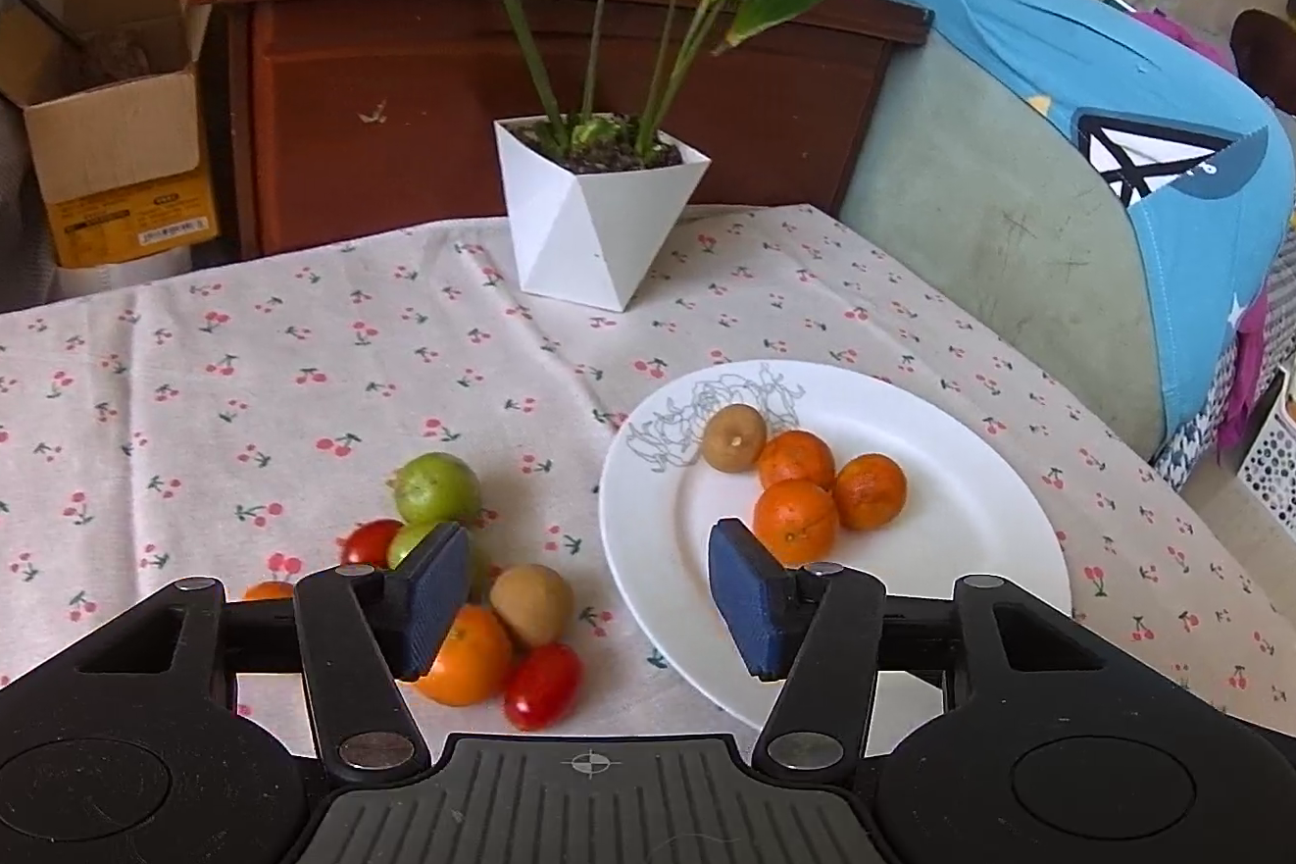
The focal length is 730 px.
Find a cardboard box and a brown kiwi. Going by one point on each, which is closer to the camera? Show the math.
Cardboard box: pixel (111, 144), depth ≈ 39.4 cm
Brown kiwi: pixel (530, 603), depth ≈ 21.9 cm
Comparison: 21.9 < 39.4
Closer: brown kiwi
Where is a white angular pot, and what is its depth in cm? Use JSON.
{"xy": [596, 228], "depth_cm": 35.3}
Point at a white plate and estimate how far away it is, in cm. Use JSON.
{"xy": [964, 526], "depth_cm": 29.2}
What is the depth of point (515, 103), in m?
0.396
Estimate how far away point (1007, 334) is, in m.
0.476
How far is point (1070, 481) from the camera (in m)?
0.330
